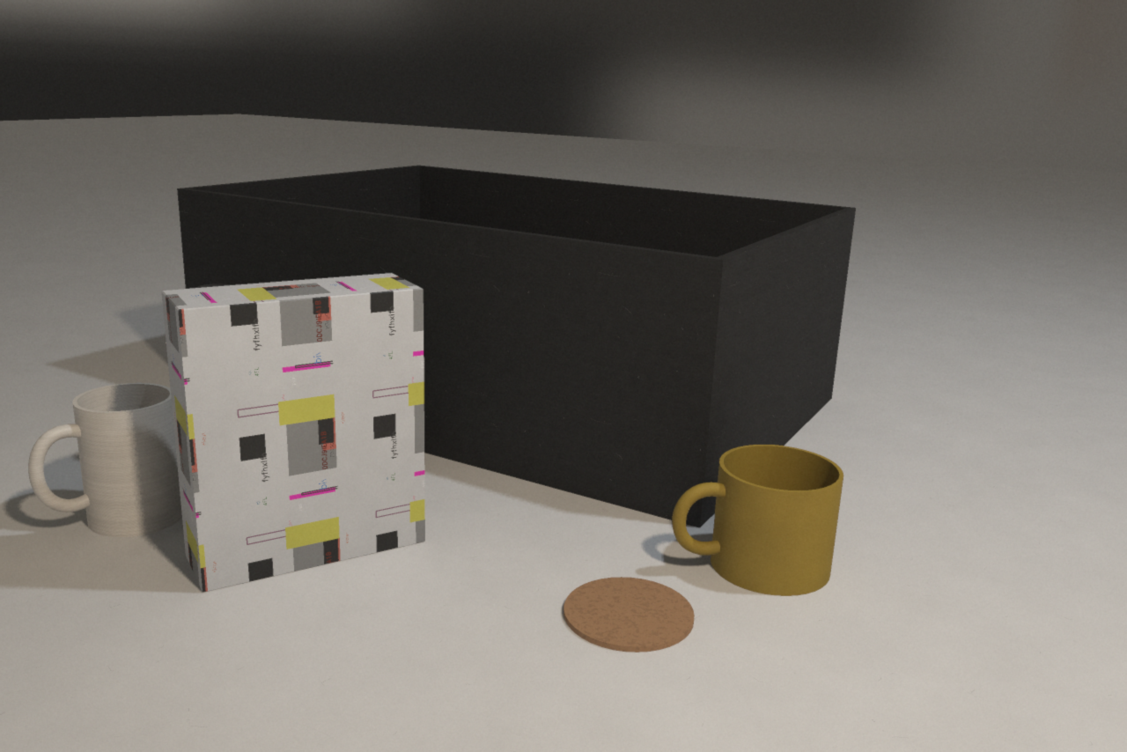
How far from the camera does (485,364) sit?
84.8 cm

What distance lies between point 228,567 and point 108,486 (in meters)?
0.131

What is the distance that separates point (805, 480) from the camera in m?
0.735

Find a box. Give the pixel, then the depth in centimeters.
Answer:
[297, 423], 65.8 centimeters

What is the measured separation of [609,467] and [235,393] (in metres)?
0.318

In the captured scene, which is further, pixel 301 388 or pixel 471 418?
pixel 471 418

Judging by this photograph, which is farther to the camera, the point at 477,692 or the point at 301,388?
the point at 301,388

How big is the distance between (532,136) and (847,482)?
4.785 metres

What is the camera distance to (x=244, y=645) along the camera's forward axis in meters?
0.599

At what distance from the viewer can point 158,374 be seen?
1.107 m

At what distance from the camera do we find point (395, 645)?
606 mm

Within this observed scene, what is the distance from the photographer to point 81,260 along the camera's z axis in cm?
170.9

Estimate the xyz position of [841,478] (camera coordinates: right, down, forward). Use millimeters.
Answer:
(198, 73, 683)

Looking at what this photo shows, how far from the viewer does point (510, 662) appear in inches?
23.32

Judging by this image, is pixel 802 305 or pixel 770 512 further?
pixel 802 305

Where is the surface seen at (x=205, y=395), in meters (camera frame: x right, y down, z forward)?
(-0.231, 0.013, 0.620)

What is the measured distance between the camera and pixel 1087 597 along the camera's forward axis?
2.279ft

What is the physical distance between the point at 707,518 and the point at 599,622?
192mm
